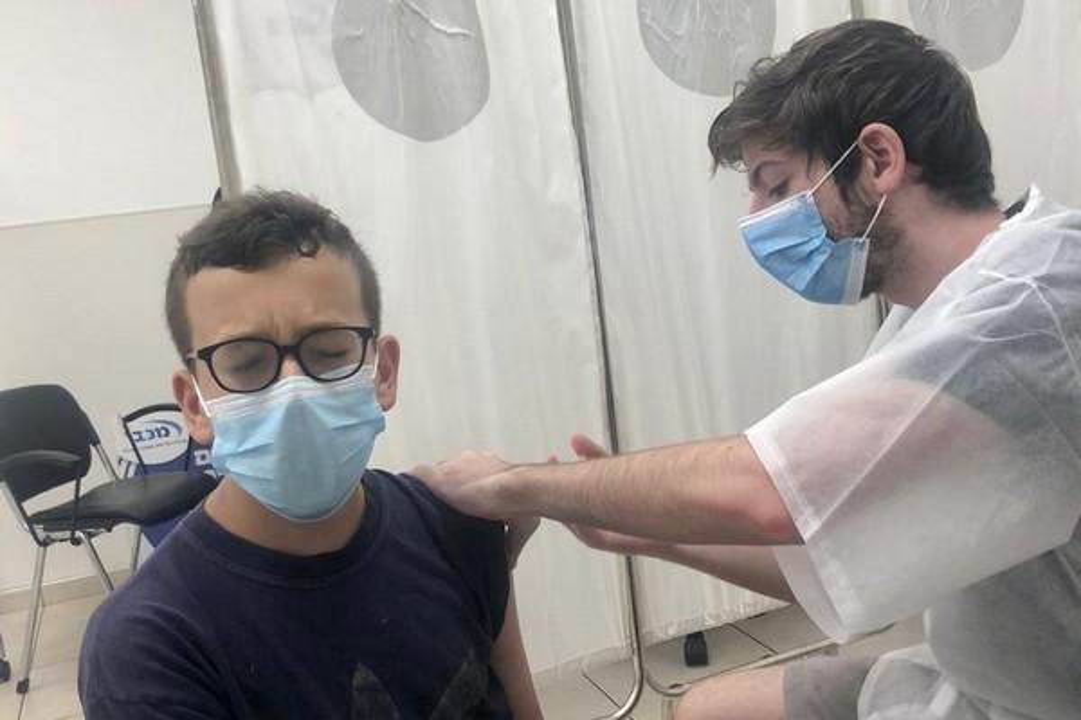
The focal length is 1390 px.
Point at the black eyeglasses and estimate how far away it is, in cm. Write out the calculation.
Location: (271, 357)
Endpoints: (186, 357), (373, 339)
Size in the image = sqrt((373 - 186)^2 + (357 - 339)^2) = 188 px
Physical size ≈ 12.8 cm
Depth = focal length * physical size / size in the image = 1390 * 12.8 / 188 = 94.6 cm
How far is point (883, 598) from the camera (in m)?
0.91
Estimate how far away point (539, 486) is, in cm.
101.1
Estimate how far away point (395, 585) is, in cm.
97.6
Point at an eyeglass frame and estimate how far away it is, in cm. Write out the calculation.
Location: (283, 353)
Endpoints: (184, 359), (377, 337)
Size in the image = sqrt((377 - 184)^2 + (359 - 337)^2) = 194 px
Physical size ≈ 13.7 cm
Depth = focal length * physical size / size in the image = 1390 * 13.7 / 194 = 98.2 cm
